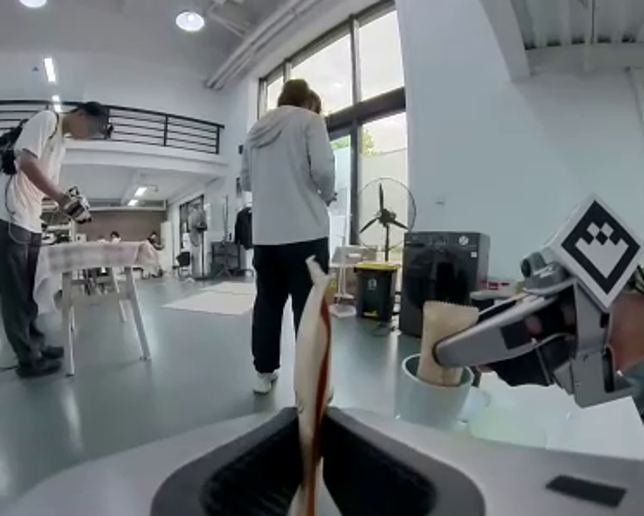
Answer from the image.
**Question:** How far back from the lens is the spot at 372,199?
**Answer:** 327.2cm

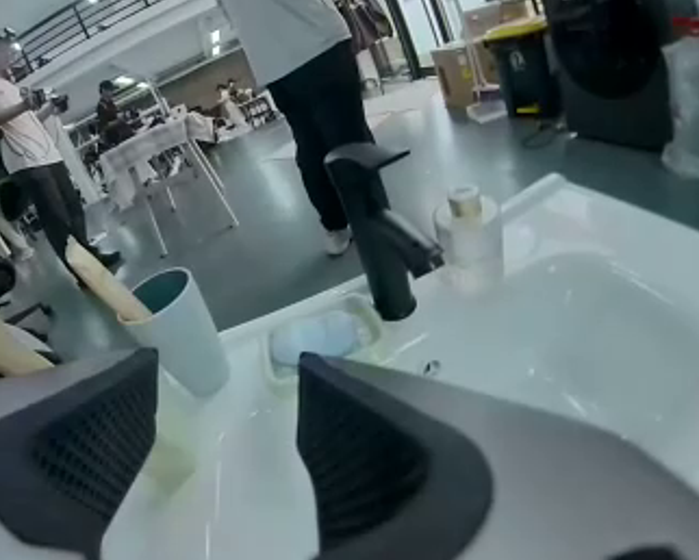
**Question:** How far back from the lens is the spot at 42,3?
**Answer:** 248.8cm

